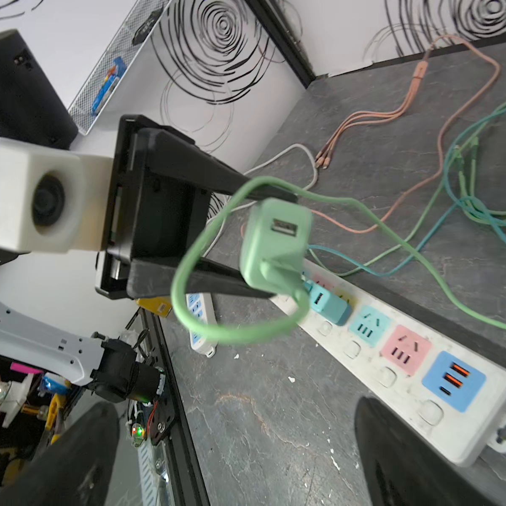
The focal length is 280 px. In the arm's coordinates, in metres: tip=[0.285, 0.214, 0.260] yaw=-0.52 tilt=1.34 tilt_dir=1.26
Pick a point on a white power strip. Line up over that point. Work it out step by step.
White power strip: pixel (448, 391)
Spot straight below the gripper: (446, 492)
Gap right in the picture ≈ 0.037 m
Gap up in the picture ≈ 0.056 m
Picture right, in the arm's axes = (cos(yaw), sin(yaw)) = (cos(-0.52), sin(-0.52)) = (0.868, -0.497)
Picture up, in the arm's axes = (-sin(yaw), cos(yaw)) = (0.497, 0.868)
Move = gap right × picture right + gap up × picture up = 0.037 × (0.868, -0.497) + 0.056 × (0.497, 0.868) = (0.060, 0.030) m
New position = tip + move = (0.285, 0.214) + (0.060, 0.030) = (0.345, 0.244) m
Length of the move = √(0.060² + 0.030²) = 0.067 m
Lined up before the move (within 0.02 m)? 0.067 ≥ 0.02, so no
